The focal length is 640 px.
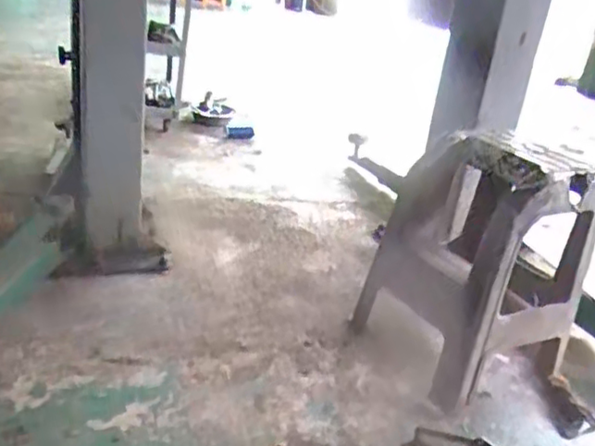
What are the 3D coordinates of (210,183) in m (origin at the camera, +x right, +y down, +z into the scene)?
(-0.368, -0.166, 2.727)

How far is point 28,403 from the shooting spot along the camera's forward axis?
1.321 meters

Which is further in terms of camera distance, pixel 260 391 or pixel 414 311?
pixel 414 311

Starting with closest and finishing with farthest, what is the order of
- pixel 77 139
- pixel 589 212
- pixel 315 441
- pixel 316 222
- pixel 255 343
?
pixel 315 441, pixel 589 212, pixel 255 343, pixel 77 139, pixel 316 222

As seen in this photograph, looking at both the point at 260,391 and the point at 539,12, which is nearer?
the point at 260,391

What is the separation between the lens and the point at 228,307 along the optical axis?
1.725 metres

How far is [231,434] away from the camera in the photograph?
53.42 inches

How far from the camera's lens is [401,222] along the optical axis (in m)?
1.820

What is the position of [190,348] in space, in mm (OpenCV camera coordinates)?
(-257, 300, 1543)

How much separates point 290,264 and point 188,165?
3.109 ft

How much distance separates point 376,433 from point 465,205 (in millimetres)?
655

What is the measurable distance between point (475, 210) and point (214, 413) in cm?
89.9

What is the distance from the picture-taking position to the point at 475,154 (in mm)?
1653

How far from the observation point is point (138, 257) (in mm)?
2003

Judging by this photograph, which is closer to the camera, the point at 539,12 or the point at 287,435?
the point at 287,435

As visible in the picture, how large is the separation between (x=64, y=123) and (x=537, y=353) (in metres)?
1.633

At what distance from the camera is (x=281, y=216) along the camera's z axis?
8.015 feet

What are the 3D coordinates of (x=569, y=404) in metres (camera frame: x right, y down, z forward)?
(0.672, 0.449, 1.594)

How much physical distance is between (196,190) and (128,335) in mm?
1284

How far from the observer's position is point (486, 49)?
6.073 ft

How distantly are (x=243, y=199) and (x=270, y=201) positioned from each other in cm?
13.3

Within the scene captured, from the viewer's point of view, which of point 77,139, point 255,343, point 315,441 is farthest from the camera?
point 77,139

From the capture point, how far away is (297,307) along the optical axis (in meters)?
1.871
